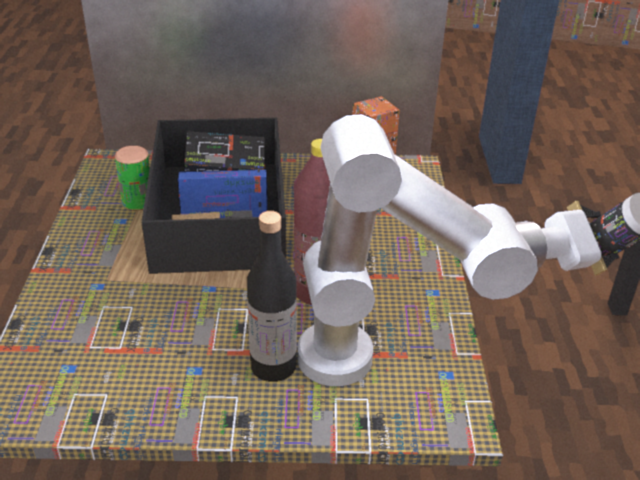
the box located at (223, 193) depth - 1.59 m.
closest between the can located at (132, 175) and point (356, 359) - Point (356, 359).
depth to the bottle located at (271, 306) - 1.19 m.
point (320, 299) camera distance - 1.17 m.
point (421, 228) observed depth - 1.11 m.
